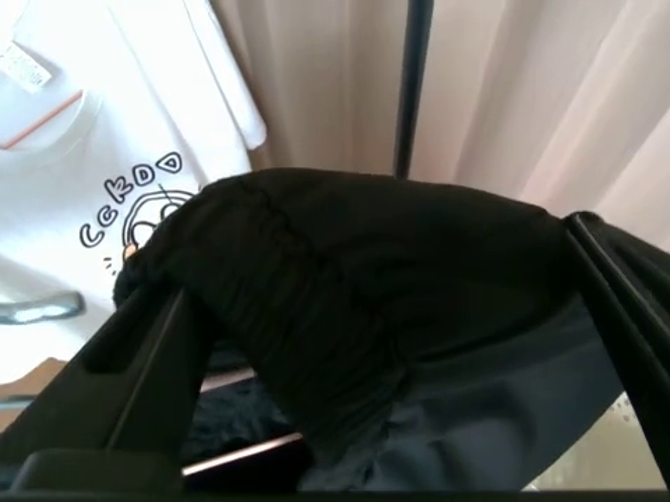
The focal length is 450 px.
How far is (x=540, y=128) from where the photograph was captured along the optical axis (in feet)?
2.310

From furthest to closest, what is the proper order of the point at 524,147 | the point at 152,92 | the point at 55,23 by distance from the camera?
1. the point at 524,147
2. the point at 152,92
3. the point at 55,23

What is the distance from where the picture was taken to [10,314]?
0.534 meters

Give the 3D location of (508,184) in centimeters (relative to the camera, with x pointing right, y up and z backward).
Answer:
(33.1, 12.7, -83.0)

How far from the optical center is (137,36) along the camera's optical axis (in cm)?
50.4

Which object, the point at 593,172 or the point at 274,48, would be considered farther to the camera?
the point at 593,172

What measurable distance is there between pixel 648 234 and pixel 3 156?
1.091 metres

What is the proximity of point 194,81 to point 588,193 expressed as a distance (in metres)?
0.718

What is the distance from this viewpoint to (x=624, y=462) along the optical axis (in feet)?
3.335

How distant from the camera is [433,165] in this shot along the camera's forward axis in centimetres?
84.2

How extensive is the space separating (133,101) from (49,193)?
0.140 m

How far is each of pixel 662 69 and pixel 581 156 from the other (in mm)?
196

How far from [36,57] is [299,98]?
35.3 cm

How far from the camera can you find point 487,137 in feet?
2.549

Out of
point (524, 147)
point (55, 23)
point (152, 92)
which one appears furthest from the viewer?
point (524, 147)

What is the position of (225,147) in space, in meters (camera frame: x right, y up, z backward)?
(-0.163, 0.157, -0.687)

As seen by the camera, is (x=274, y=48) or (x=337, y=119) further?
(x=337, y=119)

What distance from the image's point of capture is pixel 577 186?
82.6cm

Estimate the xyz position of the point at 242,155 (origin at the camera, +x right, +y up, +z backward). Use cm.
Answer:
(-14.6, 15.3, -72.7)

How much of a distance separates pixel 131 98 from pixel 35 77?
0.106 meters

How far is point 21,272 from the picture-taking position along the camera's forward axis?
549mm

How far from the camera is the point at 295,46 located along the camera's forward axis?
632 millimetres

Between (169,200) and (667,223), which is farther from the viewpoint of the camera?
(667,223)
